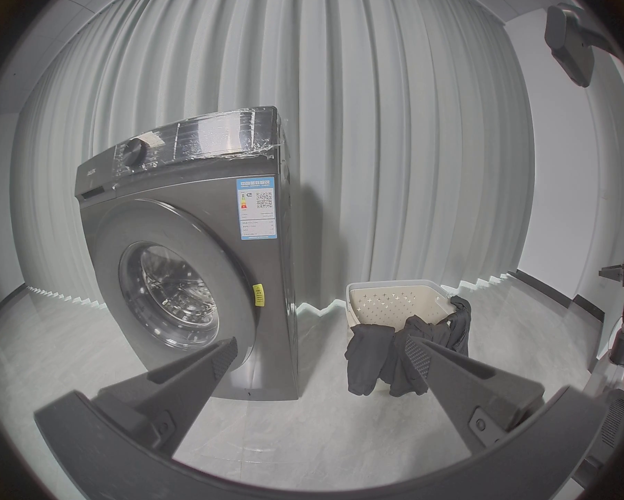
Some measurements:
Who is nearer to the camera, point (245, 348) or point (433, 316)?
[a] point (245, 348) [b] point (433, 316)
a
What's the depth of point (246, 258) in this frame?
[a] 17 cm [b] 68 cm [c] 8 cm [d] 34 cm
d
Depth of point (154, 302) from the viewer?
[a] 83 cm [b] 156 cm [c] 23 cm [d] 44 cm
d
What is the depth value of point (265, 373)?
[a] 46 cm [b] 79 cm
a
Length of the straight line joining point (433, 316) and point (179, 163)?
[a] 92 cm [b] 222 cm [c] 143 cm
a
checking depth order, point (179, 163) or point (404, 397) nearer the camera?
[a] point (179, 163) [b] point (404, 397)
a
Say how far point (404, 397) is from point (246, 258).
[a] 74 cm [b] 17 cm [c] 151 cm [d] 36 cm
a
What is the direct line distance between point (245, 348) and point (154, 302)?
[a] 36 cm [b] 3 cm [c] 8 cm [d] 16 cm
a
